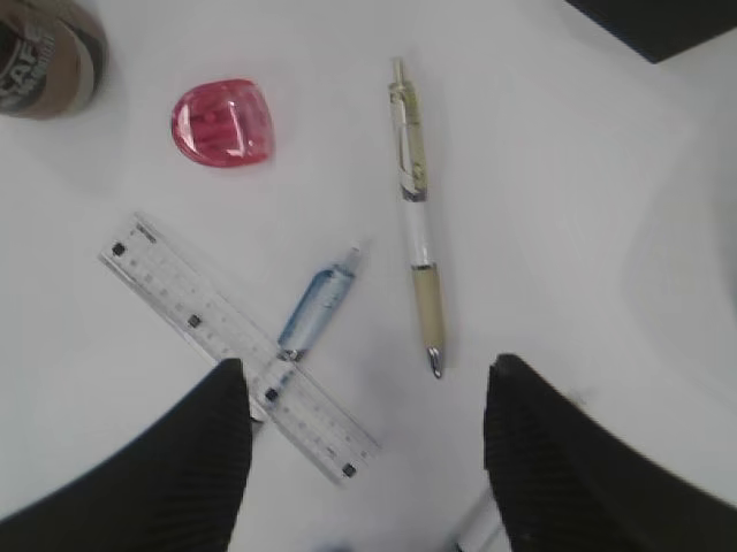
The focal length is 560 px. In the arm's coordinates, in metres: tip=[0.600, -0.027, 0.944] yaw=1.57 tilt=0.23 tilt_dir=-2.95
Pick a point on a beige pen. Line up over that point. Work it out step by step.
Beige pen: pixel (417, 220)
Spot straight below the gripper: (373, 243)
Error right in the picture ≈ 0.020 m
Error up in the picture ≈ 0.012 m
Picture right, in the arm's axes = (cos(yaw), sin(yaw)) = (cos(1.57), sin(1.57)) = (0.001, 1.000)
Picture up, in the arm's axes = (-sin(yaw), cos(yaw)) = (-1.000, 0.001)
Move = error right × picture right + error up × picture up = 0.020 × (0.001, 1.000) + 0.012 × (-1.000, 0.001) = (-0.012, 0.020) m
Target = tip + move = (0.600, -0.027) + (-0.012, 0.020) = (0.588, -0.007) m
Distance to move = √((-0.012)² + 0.020²) = 0.023 m
Lined up already (within 0.02 m)? 0.023 ≥ 0.02, so no
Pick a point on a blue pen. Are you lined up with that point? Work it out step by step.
Blue pen: pixel (323, 309)
Spot straight below the gripper: (373, 243)
Error right in the picture ≈ -0.024 m
Error up in the picture ≈ -0.031 m
Picture right, in the arm's axes = (cos(yaw), sin(yaw)) = (cos(1.57), sin(1.57)) = (0.001, 1.000)
Picture up, in the arm's axes = (-sin(yaw), cos(yaw)) = (-1.000, 0.001)
Move = error right × picture right + error up × picture up = -0.024 × (0.001, 1.000) + (-0.031) × (-1.000, 0.001) = (0.031, -0.024) m
Target = tip + move = (0.600, -0.027) + (0.031, -0.024) = (0.631, -0.051) m
Distance to move = √(0.031² + (-0.024)²) = 0.039 m
Lined up (within 0.02 m)? 0.039 ≥ 0.02, so no
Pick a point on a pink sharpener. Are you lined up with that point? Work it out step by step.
Pink sharpener: pixel (225, 123)
Spot straight below the gripper: (373, 243)
Error right in the picture ≈ -0.066 m
Error up in the picture ≈ 0.055 m
Picture right, in the arm's axes = (cos(yaw), sin(yaw)) = (cos(1.57), sin(1.57)) = (0.001, 1.000)
Picture up, in the arm's axes = (-sin(yaw), cos(yaw)) = (-1.000, 0.001)
Move = error right × picture right + error up × picture up = -0.066 × (0.001, 1.000) + 0.055 × (-1.000, 0.001) = (-0.055, -0.066) m
Target = tip + move = (0.600, -0.027) + (-0.055, -0.066) = (0.545, -0.093) m
Distance to move = √((-0.055)² + (-0.066)²) = 0.086 m
Lined up (within 0.02 m)? 0.086 ≥ 0.02, so no
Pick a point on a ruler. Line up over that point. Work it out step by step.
Ruler: pixel (235, 344)
Spot straight below the gripper: (373, 243)
Error right in the picture ≈ -0.068 m
Error up in the picture ≈ -0.051 m
Picture right, in the arm's axes = (cos(yaw), sin(yaw)) = (cos(1.57), sin(1.57)) = (0.001, 1.000)
Picture up, in the arm's axes = (-sin(yaw), cos(yaw)) = (-1.000, 0.001)
Move = error right × picture right + error up × picture up = -0.068 × (0.001, 1.000) + (-0.051) × (-1.000, 0.001) = (0.051, -0.068) m
Target = tip + move = (0.600, -0.027) + (0.051, -0.068) = (0.651, -0.095) m
Distance to move = √(0.051² + (-0.068)²) = 0.085 m
Lined up already (within 0.02 m)? 0.085 ≥ 0.02, so no
